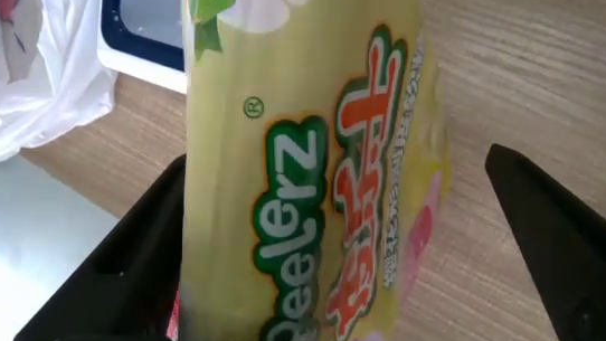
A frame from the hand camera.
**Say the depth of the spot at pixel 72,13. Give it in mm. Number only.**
233

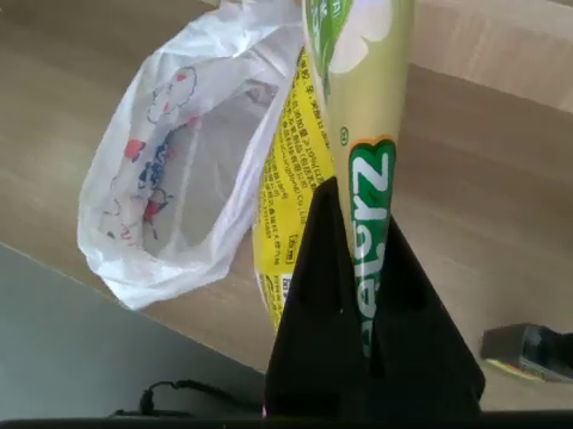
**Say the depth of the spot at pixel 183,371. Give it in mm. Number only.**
1100

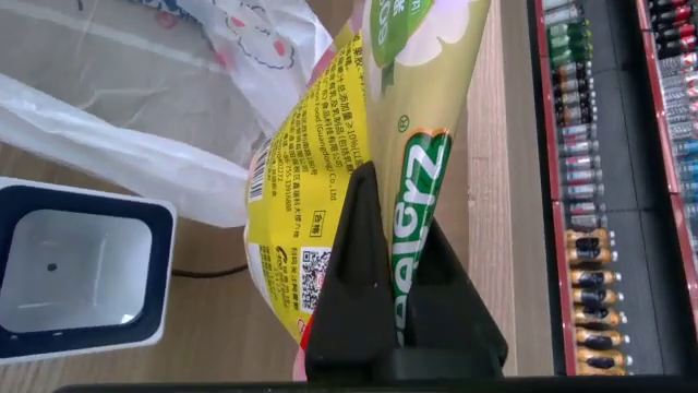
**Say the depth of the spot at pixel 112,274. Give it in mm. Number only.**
241

